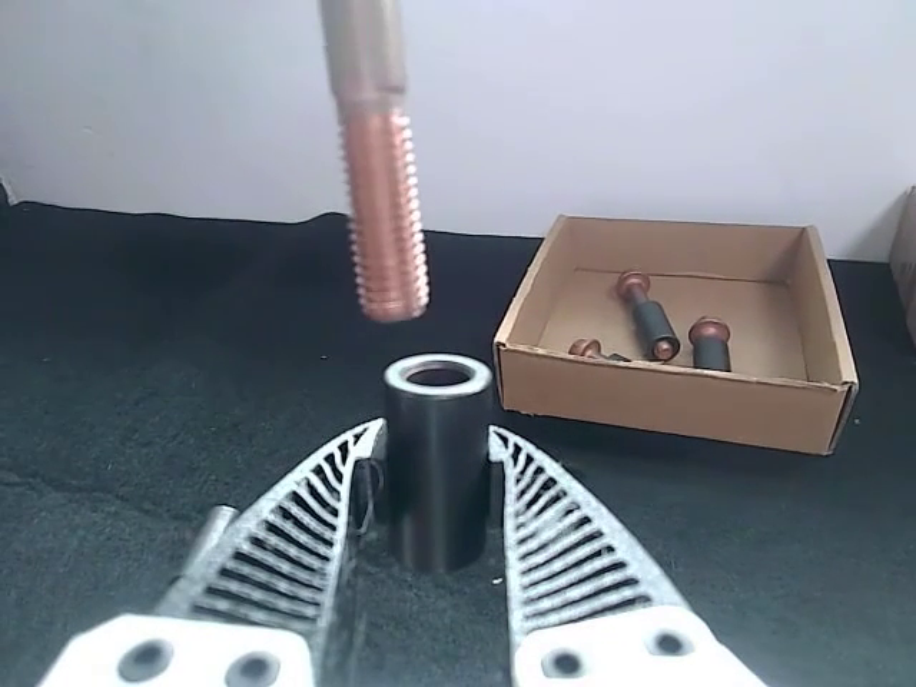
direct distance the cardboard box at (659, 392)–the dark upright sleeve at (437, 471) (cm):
19.5
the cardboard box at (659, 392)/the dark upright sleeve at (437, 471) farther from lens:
cardboard box
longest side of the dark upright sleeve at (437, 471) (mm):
41
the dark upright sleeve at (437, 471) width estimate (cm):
1.9
